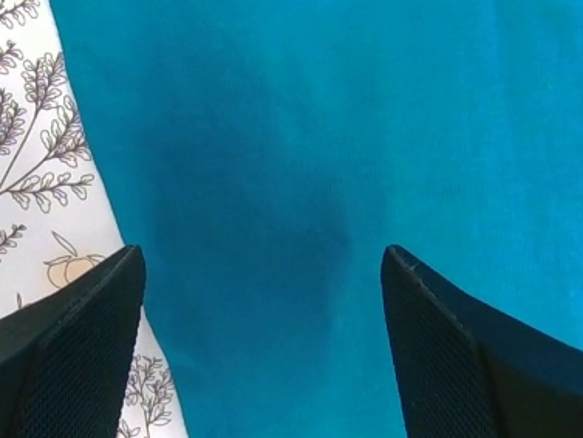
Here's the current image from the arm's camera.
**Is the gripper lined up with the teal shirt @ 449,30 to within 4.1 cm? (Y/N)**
N

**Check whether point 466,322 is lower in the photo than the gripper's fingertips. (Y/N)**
Y.

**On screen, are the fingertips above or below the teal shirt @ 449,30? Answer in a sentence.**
The fingertips appear below the teal shirt @ 449,30 in the picture.

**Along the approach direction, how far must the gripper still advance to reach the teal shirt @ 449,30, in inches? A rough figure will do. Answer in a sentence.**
Measured along the approach axis, the fingertips are short of the teal shirt @ 449,30 by 2 in.

